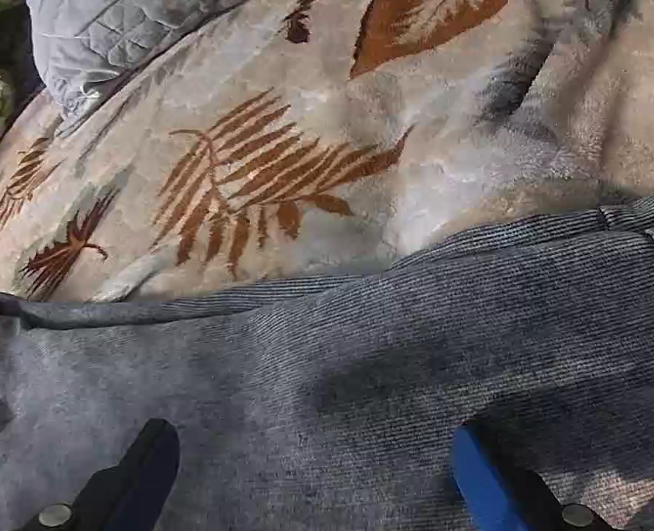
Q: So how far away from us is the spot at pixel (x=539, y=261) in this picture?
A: Close to 12.1 centimeters.
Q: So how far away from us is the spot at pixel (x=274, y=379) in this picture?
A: Close to 14.8 centimeters.
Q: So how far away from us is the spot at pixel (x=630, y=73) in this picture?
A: Close to 16.3 centimeters.
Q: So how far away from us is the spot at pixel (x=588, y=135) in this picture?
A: Close to 14.7 centimeters.
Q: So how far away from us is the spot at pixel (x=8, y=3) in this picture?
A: Close to 47.3 centimeters.
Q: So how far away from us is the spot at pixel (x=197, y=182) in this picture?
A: Close to 26.3 centimeters.
